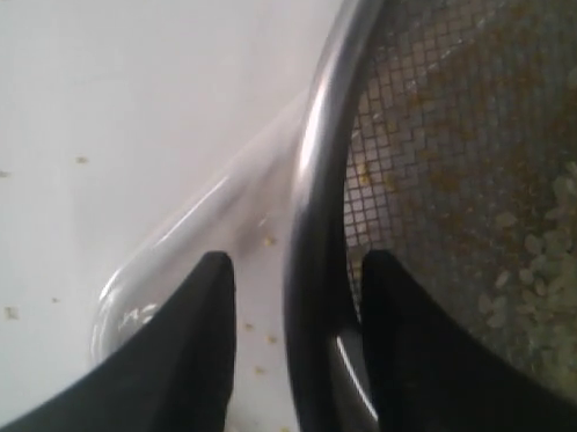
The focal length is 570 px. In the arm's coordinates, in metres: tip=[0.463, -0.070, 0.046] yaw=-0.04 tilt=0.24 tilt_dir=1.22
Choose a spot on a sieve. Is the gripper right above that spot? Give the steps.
Sieve: pixel (488, 88)
Going straight down, the gripper lands at: (289, 256)
Offset right in the image: about 0.044 m
Offset up in the image: about 0.042 m
Image right, in the arm's axes = (cos(yaw), sin(yaw)) = (cos(-0.04), sin(-0.04)) = (0.999, -0.040)
Image up, in the arm's axes = (-sin(yaw), cos(yaw)) = (0.040, 0.999)
Move = offset right * image right + offset up * image up = 0.044 * (0.999, -0.040) + 0.042 * (0.040, 0.999) = (0.046, 0.040) m
New position = tip + move = (0.463, -0.070) + (0.046, 0.040) = (0.509, -0.030) m
Distance to move = sqrt(0.046^2 + 0.040^2) = 0.061 m
Lined up (within 0.02 m)? 0.061 >= 0.02, so no
